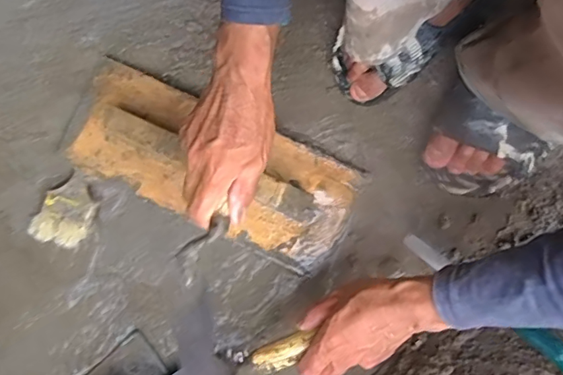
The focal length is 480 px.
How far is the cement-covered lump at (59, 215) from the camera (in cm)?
66.7
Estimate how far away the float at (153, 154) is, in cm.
63.7
